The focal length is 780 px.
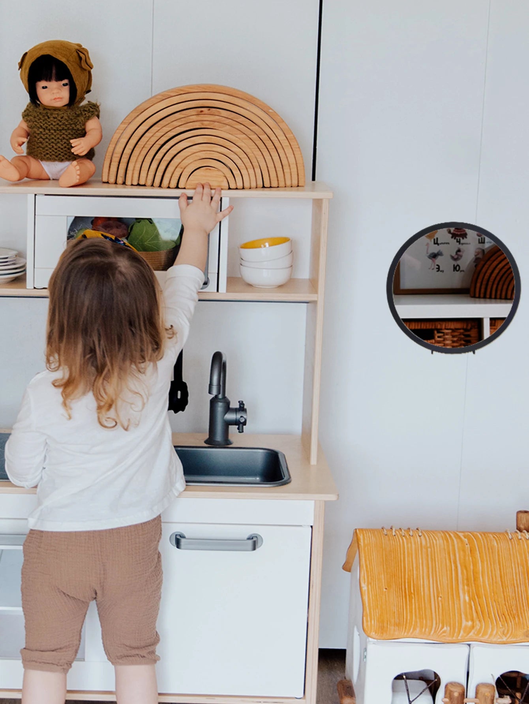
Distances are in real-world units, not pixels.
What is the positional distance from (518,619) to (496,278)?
97cm

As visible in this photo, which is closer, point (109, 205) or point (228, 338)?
point (109, 205)

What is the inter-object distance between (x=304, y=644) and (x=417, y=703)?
34 cm

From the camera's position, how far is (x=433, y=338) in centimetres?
236

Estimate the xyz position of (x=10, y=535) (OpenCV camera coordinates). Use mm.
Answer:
(-633, 458, 1929)

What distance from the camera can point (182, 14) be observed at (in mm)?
2172

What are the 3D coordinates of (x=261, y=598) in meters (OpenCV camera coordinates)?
(-0.01, 0.63, 1.97)

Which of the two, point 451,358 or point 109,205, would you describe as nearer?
point 109,205

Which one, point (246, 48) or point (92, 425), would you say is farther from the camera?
point (246, 48)

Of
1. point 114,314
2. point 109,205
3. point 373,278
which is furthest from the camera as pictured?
point 373,278

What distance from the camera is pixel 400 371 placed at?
2373 mm

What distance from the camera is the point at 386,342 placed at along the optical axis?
2.36m

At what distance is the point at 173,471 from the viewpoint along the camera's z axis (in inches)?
72.9

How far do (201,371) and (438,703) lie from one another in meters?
1.12

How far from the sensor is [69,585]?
1690mm

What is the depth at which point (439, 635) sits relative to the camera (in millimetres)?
1959

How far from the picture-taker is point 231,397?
7.75 feet

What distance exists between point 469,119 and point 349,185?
0.39 m

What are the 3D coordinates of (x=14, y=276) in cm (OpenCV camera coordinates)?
(-67, -20, 206)

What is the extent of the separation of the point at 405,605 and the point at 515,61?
1.55 meters

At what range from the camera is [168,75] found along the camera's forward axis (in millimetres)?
2195

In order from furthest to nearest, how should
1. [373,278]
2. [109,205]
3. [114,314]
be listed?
[373,278], [109,205], [114,314]

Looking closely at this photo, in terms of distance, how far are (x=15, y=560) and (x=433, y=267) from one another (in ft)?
4.65
